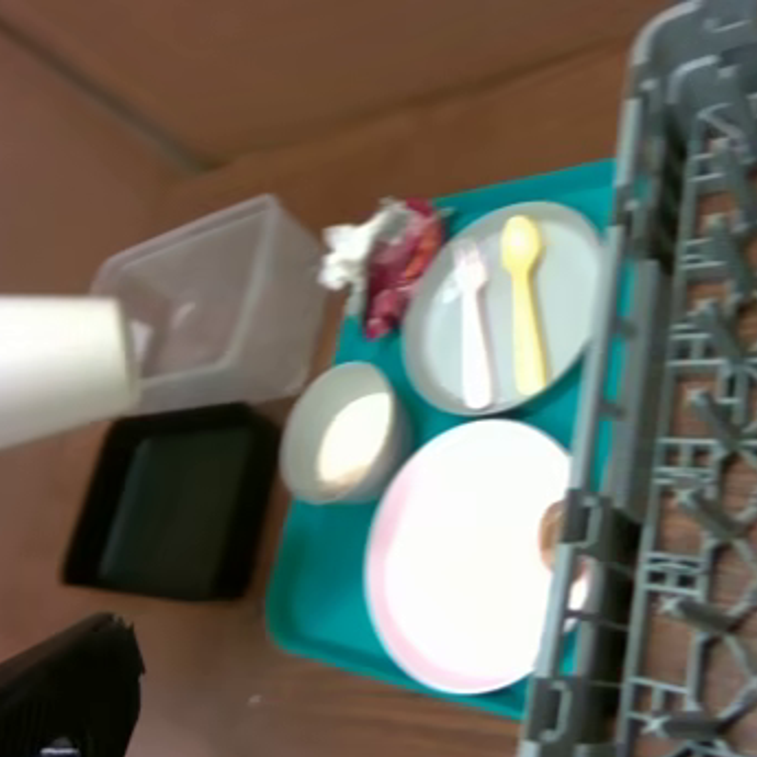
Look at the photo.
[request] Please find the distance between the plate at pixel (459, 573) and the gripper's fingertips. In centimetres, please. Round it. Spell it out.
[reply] Forty-three centimetres
